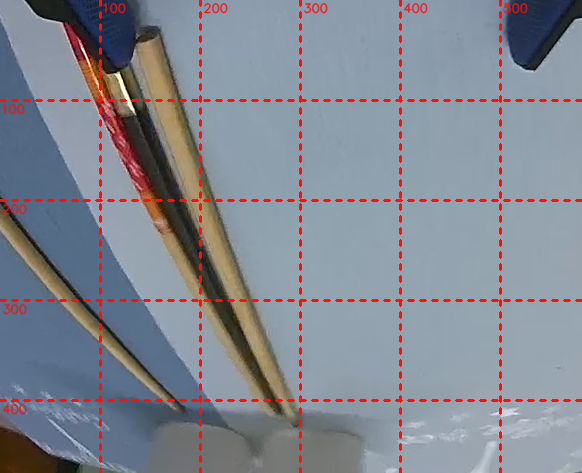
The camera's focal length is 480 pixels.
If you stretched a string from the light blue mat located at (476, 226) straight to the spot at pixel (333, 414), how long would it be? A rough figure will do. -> 16 centimetres
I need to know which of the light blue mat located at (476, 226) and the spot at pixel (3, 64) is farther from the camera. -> The light blue mat located at (476, 226)
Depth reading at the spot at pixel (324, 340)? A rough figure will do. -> 21 centimetres
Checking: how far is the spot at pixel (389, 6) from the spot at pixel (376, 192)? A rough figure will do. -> 6 centimetres
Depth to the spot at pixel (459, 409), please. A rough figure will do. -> 25 centimetres
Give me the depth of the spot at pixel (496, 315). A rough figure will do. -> 19 centimetres
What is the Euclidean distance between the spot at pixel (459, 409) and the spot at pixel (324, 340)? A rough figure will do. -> 11 centimetres
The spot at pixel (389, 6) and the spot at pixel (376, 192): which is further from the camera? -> The spot at pixel (376, 192)
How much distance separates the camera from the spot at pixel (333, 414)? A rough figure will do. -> 26 centimetres
